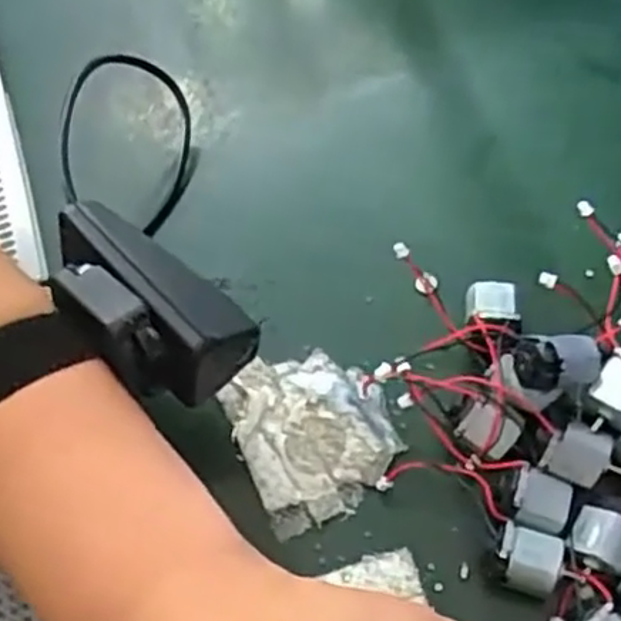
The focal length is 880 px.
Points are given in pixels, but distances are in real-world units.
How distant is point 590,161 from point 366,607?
8.63 inches

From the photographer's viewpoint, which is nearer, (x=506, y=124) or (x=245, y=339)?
(x=245, y=339)

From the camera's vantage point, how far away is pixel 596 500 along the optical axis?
0.906ft

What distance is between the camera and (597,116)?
36.3 centimetres

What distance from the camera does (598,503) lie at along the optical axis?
0.28 m

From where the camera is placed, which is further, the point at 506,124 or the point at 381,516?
the point at 506,124

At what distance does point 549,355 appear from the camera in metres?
0.27

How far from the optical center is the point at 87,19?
0.43 metres

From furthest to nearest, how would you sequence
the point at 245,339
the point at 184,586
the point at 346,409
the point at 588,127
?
the point at 588,127 > the point at 346,409 > the point at 245,339 > the point at 184,586

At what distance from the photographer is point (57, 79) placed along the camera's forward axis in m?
0.42

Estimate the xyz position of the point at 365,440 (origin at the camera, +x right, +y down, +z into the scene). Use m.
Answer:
(0.019, 0.045, 0.303)

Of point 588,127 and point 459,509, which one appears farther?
point 588,127

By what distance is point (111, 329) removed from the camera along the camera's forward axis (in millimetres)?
253

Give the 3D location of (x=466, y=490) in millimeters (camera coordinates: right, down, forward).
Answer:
(52, 60, 290)

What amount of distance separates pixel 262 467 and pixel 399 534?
0.05 meters

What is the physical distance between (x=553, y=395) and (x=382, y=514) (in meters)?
0.07

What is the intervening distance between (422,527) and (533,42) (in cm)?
22.4

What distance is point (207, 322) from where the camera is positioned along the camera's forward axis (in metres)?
0.26

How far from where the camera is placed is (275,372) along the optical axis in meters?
0.32

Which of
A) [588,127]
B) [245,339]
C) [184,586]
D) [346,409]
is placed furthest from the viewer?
[588,127]

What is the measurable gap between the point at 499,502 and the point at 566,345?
0.177ft

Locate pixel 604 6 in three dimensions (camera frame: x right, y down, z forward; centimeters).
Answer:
(12.8, -13.2, 39.1)
